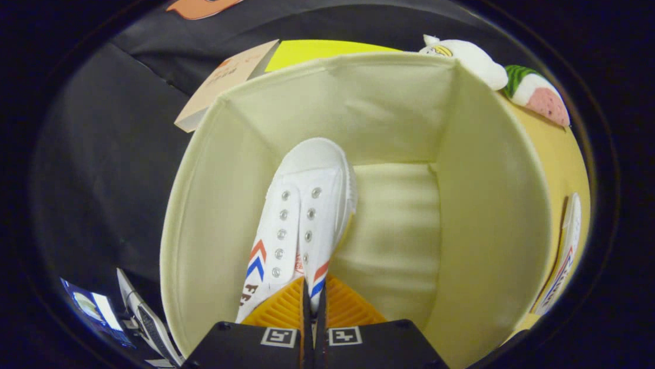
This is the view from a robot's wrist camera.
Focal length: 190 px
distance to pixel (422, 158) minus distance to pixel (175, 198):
11.5 cm.
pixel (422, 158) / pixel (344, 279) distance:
17.9 cm.
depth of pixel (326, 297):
9.5 cm.
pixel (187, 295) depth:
7.6 cm.
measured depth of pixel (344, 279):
17.5 cm.
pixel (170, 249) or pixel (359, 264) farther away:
Pixel (359, 264).
